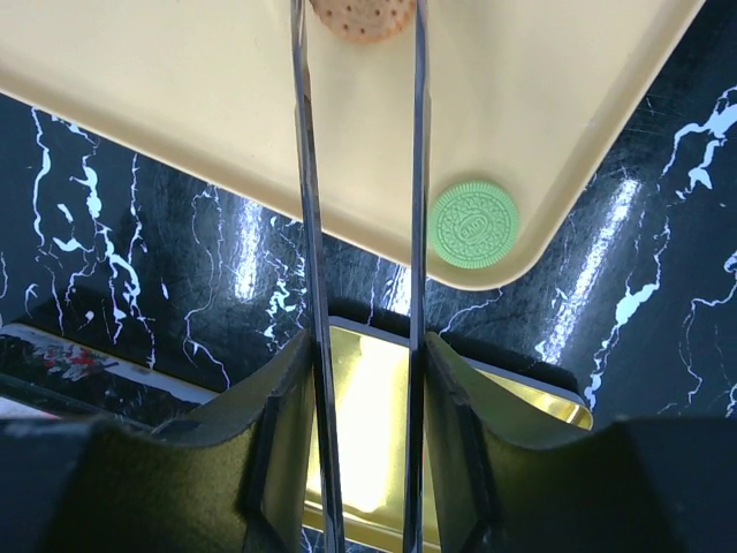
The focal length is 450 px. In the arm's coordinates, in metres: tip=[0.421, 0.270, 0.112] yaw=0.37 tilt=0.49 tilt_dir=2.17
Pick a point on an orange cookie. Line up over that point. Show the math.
Orange cookie: at (354, 20)
Spot straight below the gripper: (390, 251)
Gap right in the picture: about -0.016 m
Gap up in the picture: about 0.105 m
Picture right, in the arm's axes = (cos(yaw), sin(yaw)) = (cos(0.37), sin(0.37)) = (0.932, 0.362)
Picture up, in the arm's axes = (-sin(yaw), cos(yaw)) = (-0.362, 0.932)
Move = gap right * picture right + gap up * picture up = -0.016 * (0.932, 0.362) + 0.105 * (-0.362, 0.932) = (-0.053, 0.092) m
Target = tip + move = (0.421, 0.270) + (-0.053, 0.092) = (0.368, 0.362) m
Distance to move = sqrt((-0.053)^2 + 0.092^2) = 0.106 m
Lined up to begin with (within 0.02 m)? 0.106 >= 0.02, so no
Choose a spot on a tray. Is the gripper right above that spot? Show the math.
Tray: at (538, 81)
Spot straight below the gripper: (390, 251)
Gap right in the picture: about 0.064 m
Gap up in the picture: about 0.080 m
Picture right, in the arm's axes = (cos(yaw), sin(yaw)) = (cos(0.37), sin(0.37)) = (0.932, 0.362)
Picture up, in the arm's axes = (-sin(yaw), cos(yaw)) = (-0.362, 0.932)
Move = gap right * picture right + gap up * picture up = 0.064 * (0.932, 0.362) + 0.080 * (-0.362, 0.932) = (0.031, 0.098) m
Target = tip + move = (0.421, 0.270) + (0.031, 0.098) = (0.452, 0.368) m
Distance to move = sqrt(0.031^2 + 0.098^2) = 0.103 m
Lined up (within 0.02 m)? 0.103 >= 0.02, so no
